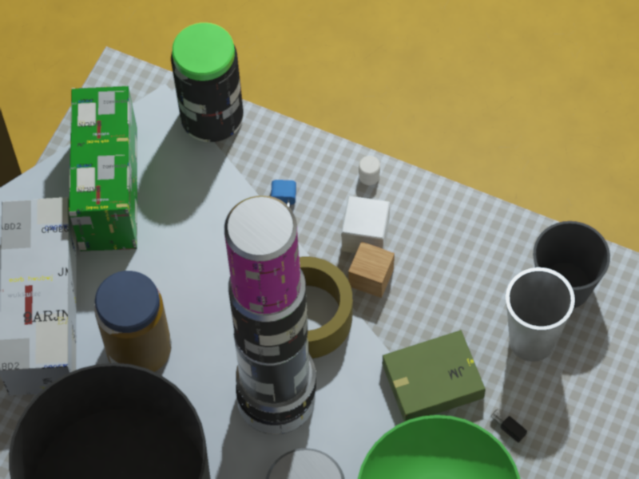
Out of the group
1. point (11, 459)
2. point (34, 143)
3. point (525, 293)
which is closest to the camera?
point (11, 459)

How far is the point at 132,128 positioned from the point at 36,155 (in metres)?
0.873

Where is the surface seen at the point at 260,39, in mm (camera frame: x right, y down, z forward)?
(-95, -323, 3135)

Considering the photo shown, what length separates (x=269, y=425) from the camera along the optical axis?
205.9 centimetres

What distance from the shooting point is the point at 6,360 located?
80.93 inches

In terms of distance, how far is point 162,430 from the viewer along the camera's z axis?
2086 millimetres

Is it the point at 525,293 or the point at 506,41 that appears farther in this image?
the point at 506,41

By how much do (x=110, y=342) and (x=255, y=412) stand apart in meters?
0.169

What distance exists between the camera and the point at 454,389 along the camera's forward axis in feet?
6.813

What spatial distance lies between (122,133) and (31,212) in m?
0.133

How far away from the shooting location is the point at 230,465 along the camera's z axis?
6.795 ft

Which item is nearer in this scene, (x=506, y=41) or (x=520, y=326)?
(x=520, y=326)

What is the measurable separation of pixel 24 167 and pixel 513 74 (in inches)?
31.06

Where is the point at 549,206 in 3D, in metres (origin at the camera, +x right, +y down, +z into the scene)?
(0.355, -0.051, 2.987)

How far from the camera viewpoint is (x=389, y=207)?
2164 mm

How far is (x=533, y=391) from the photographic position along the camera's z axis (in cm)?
210.3

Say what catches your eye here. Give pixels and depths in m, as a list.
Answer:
- jar (132, 320): 2.009 m
- plug (284, 191): 2.198 m

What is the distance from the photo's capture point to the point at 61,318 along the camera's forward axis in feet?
6.812
